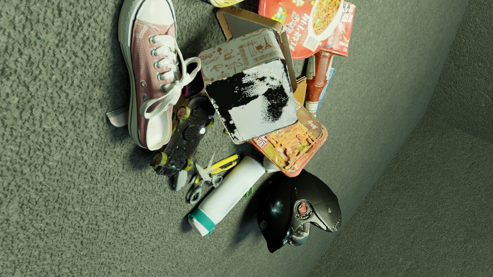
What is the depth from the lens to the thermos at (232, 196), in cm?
87.2
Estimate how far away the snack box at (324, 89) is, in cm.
103.6
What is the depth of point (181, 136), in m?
0.579
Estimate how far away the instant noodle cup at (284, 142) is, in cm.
85.3
